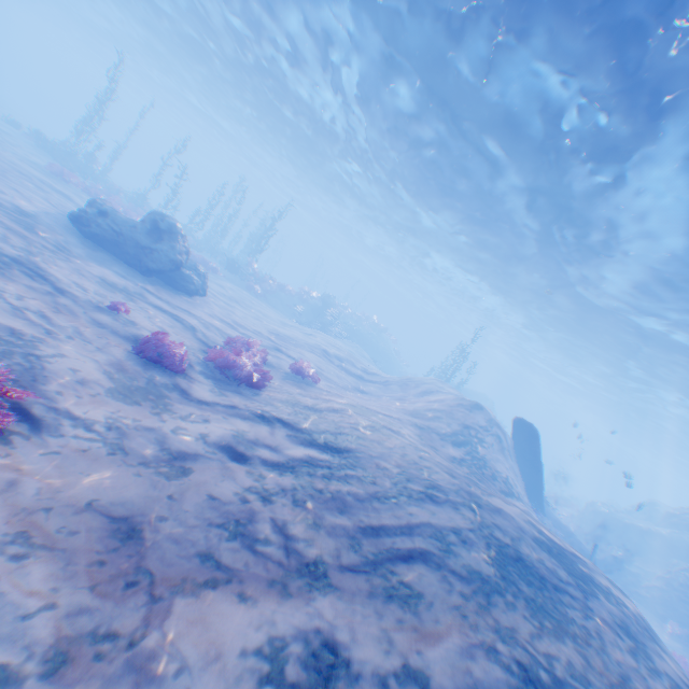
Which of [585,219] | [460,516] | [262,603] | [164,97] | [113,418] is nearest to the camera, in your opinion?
[262,603]

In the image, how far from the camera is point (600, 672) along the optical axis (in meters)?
3.68

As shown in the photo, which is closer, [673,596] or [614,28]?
[614,28]

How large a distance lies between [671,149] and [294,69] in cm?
1856

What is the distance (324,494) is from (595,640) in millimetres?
3687

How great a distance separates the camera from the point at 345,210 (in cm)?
4034

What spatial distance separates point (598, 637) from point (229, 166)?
75.5 m

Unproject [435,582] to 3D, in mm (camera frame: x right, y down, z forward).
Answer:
(1047, 2746, 3967)

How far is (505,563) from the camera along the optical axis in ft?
15.4

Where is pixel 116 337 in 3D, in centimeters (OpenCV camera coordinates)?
(-477, -15, 722)

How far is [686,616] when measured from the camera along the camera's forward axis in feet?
53.8

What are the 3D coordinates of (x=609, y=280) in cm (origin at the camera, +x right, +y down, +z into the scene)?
(1419, -343, 1842)

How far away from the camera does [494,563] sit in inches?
181

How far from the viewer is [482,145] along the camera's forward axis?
15.3 m

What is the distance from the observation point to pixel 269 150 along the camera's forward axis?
37.8 metres

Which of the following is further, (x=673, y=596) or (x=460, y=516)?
(x=673, y=596)

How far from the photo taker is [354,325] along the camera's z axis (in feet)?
117

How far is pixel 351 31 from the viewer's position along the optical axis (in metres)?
14.2

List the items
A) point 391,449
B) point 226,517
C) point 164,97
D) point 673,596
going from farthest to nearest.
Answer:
point 164,97, point 673,596, point 391,449, point 226,517

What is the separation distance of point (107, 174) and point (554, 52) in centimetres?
3548

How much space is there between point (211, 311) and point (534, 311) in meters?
27.4

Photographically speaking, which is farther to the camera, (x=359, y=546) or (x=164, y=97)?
(x=164, y=97)

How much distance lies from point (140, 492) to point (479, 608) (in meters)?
4.03
